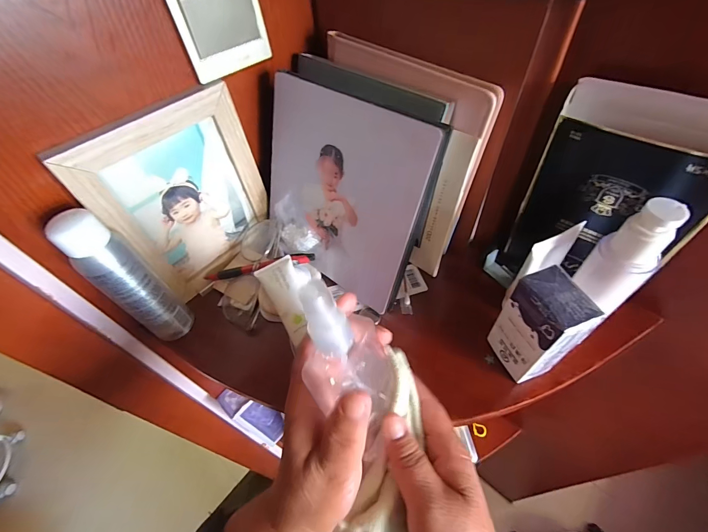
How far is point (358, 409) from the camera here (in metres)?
0.171

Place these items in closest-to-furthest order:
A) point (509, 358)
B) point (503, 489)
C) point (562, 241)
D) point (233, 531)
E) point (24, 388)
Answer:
point (233, 531), point (562, 241), point (509, 358), point (503, 489), point (24, 388)

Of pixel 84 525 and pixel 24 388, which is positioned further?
pixel 24 388

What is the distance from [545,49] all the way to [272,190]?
0.306 m

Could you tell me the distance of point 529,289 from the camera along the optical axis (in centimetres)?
25.0

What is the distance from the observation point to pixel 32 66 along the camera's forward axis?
0.235 m

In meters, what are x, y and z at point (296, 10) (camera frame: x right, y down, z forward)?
(-0.063, -0.280, 0.359)

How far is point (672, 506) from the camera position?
2.949 feet

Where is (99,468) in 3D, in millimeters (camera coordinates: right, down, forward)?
(-955, 759, 1223)

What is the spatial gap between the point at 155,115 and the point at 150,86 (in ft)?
0.081

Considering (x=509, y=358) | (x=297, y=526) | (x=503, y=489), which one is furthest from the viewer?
(x=503, y=489)

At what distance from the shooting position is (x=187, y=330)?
1.247 ft

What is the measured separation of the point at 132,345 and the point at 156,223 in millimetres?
182

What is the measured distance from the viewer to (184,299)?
401 millimetres

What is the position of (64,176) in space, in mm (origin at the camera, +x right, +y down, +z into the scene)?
(-231, -72, 261)

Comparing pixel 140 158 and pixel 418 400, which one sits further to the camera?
pixel 140 158

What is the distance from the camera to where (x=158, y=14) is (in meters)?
0.271

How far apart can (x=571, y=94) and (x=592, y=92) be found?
0.015 meters

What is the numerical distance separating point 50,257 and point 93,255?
0.065 metres

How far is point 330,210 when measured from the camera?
0.359 meters

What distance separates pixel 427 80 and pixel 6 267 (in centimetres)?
40.5

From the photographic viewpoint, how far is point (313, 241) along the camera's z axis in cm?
38.5

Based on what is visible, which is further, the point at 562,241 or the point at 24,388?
the point at 24,388
